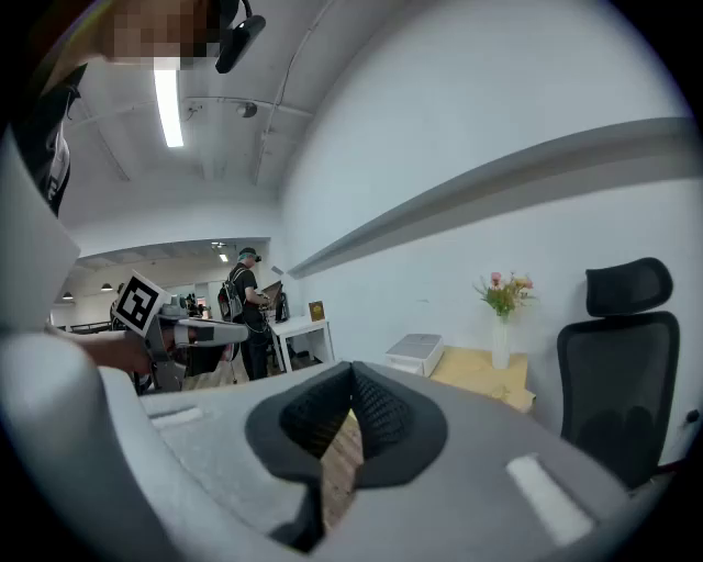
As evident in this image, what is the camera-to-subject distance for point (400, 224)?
988 mm

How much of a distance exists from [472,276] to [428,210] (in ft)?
1.375

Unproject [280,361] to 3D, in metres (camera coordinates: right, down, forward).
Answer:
(-1.091, 1.192, 2.240)

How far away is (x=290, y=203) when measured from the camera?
2274mm

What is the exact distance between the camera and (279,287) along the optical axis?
277.1 centimetres

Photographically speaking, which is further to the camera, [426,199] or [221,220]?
[221,220]

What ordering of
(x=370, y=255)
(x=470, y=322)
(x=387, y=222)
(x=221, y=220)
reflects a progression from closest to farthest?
1. (x=470, y=322)
2. (x=387, y=222)
3. (x=370, y=255)
4. (x=221, y=220)

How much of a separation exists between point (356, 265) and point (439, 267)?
731 mm

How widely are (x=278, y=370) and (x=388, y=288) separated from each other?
7.378 feet

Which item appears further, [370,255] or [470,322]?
[370,255]

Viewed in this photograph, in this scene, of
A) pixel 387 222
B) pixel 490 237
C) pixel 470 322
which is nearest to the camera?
pixel 490 237

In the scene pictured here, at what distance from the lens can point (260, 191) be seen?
8.970 feet

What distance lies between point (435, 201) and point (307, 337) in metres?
2.598

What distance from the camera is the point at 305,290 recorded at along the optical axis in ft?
8.217

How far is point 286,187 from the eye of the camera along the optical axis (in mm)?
2458

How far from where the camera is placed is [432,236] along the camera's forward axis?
0.830 m

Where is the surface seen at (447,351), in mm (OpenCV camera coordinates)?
(488, 358, 751)

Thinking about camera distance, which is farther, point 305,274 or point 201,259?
point 201,259

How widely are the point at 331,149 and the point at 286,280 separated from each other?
7.535 feet

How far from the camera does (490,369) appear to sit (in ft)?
1.645

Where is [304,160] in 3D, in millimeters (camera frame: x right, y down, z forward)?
(-598, -1512, 1735)

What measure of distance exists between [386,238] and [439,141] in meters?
0.659

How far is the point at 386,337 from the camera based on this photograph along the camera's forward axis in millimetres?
1207
